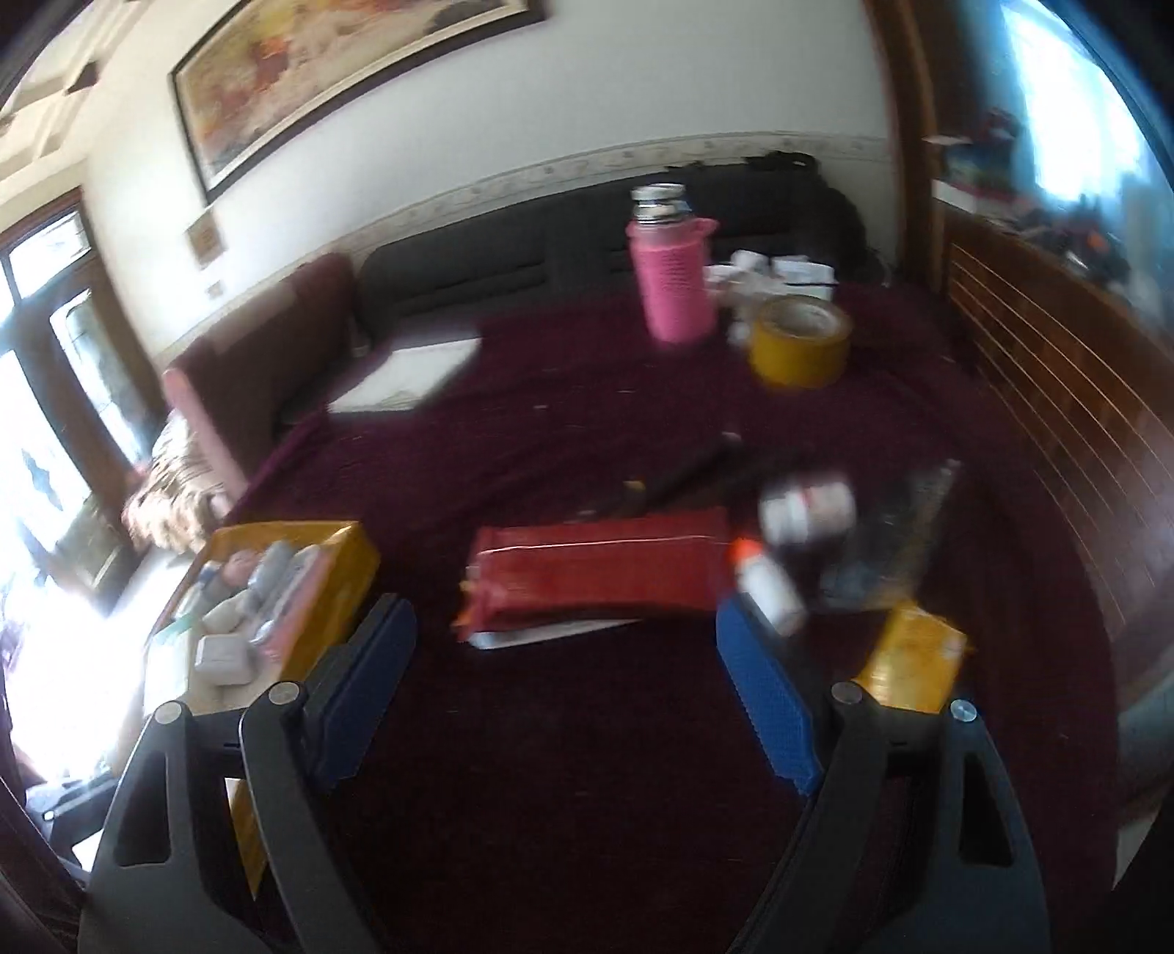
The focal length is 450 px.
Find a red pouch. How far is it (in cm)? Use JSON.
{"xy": [658, 564], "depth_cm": 24.9}
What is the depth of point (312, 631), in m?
0.267
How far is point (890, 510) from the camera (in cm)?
21.6
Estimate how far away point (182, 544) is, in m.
1.590
